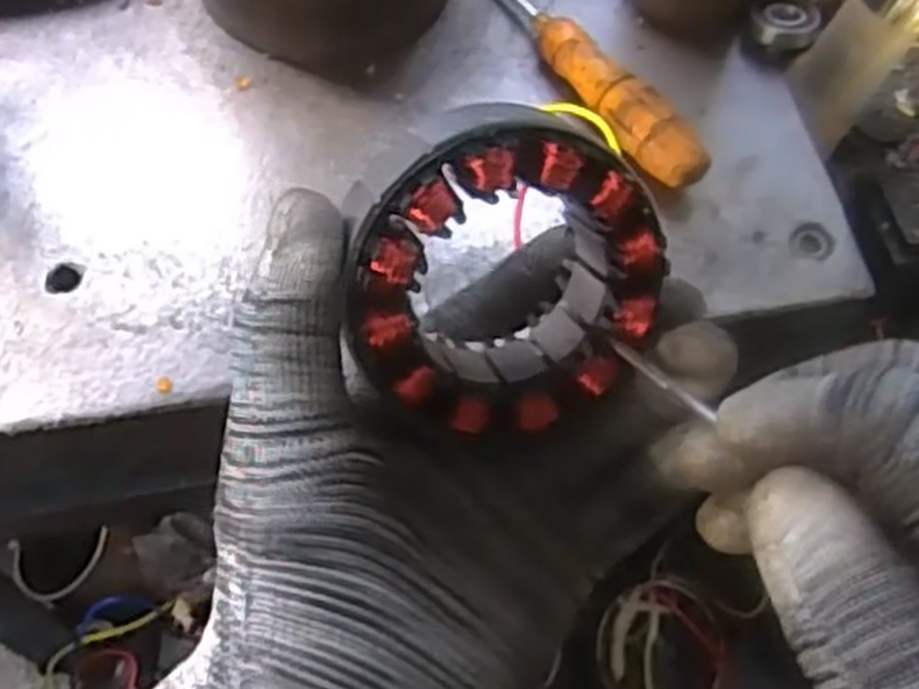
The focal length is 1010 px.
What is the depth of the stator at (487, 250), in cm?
26.7
